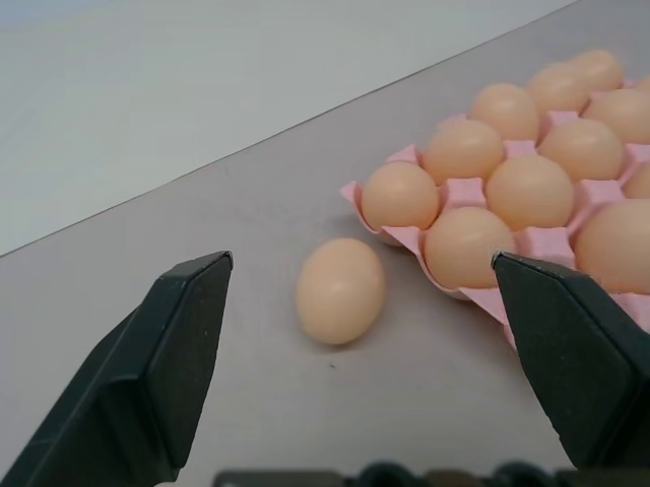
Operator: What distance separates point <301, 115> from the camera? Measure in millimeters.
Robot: 283 millimeters.
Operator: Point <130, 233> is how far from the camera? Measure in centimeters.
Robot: 21.4 centimeters.
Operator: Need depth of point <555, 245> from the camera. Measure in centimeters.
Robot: 16.7 centimeters.
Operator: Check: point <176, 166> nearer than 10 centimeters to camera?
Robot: No.
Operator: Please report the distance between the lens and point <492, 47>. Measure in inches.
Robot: 14.1 inches.
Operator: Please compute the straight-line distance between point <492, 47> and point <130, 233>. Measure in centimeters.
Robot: 34.0 centimeters.
